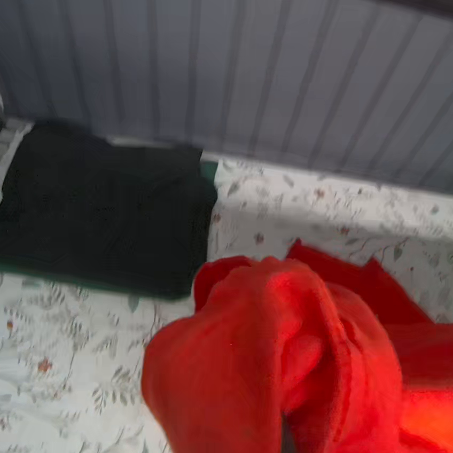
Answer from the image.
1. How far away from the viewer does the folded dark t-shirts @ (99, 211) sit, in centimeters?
45.9 centimeters
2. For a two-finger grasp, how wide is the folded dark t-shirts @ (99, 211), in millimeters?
262 millimeters
